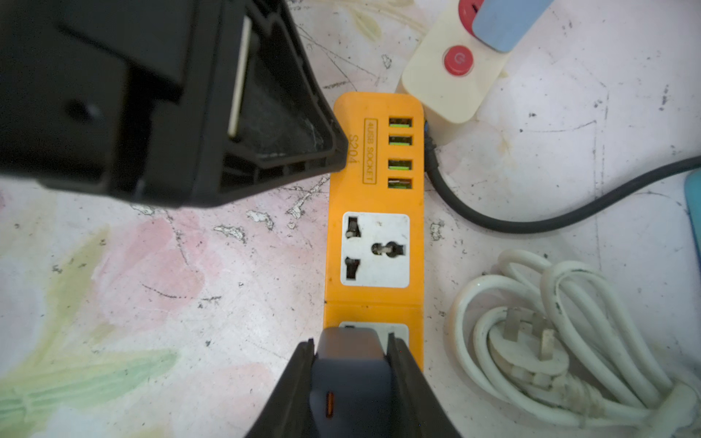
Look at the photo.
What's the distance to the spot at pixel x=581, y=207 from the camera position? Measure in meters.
approximately 0.16m
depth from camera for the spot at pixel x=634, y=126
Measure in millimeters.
approximately 168mm
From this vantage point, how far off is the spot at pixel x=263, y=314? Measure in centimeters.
approximately 15cm
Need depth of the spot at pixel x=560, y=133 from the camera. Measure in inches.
approximately 7in
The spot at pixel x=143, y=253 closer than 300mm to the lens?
yes
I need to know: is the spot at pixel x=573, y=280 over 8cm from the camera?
yes
